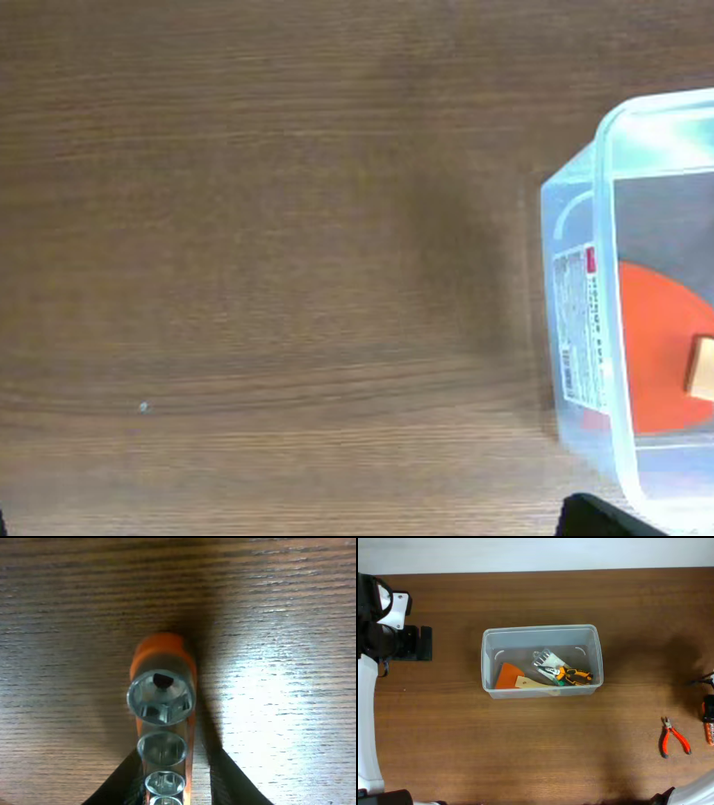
gripper advance to level with the container at [685, 340]: 9 inches
left or right the container at [685, 340]: right
